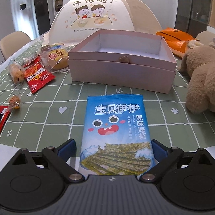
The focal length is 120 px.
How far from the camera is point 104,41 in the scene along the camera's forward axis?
1.137 ft

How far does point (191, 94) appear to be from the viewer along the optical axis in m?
0.167

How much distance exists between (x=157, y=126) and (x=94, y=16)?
46.2 centimetres

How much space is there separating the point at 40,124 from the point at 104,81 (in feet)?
0.460

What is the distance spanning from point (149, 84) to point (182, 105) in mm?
74

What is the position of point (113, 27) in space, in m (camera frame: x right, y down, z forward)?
(0.018, -0.301, 0.393)

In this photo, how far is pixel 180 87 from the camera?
0.764 ft

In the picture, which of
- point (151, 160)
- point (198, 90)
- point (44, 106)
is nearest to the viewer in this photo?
point (151, 160)

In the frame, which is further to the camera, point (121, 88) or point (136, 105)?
point (121, 88)

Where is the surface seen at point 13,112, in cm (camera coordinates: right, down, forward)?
(-19.2, 0.7, 19.7)

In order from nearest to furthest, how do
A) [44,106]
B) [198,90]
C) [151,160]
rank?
1. [151,160]
2. [198,90]
3. [44,106]

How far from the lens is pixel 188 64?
0.222 m

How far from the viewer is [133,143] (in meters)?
0.136

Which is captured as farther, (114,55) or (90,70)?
(90,70)

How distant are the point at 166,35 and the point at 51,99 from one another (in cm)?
41.9

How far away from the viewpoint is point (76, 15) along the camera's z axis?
0.390m

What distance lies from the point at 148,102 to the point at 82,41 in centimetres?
19.5

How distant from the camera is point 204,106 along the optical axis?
0.155 metres

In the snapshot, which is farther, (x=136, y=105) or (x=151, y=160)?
(x=136, y=105)

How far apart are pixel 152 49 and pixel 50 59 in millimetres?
289

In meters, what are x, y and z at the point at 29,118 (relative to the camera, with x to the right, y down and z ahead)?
(-0.138, 0.018, 0.185)

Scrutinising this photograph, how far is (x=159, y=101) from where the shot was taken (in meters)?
0.204

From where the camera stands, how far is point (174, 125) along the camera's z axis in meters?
0.168
